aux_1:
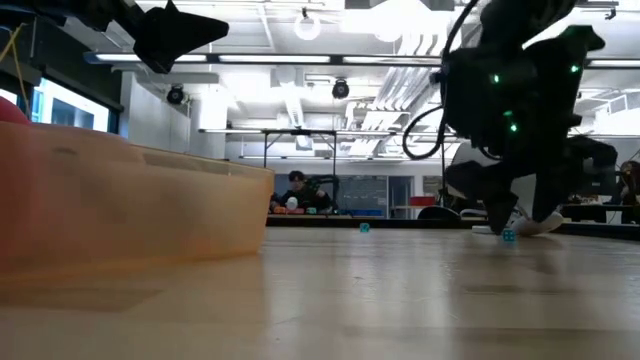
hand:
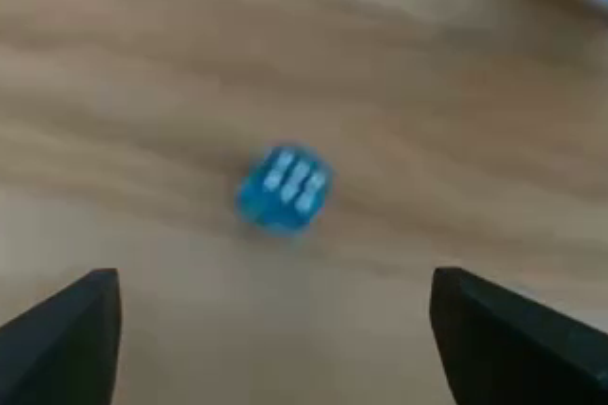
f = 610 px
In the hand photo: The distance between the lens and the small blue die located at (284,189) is 131 mm.
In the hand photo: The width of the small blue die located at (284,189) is 16 mm.
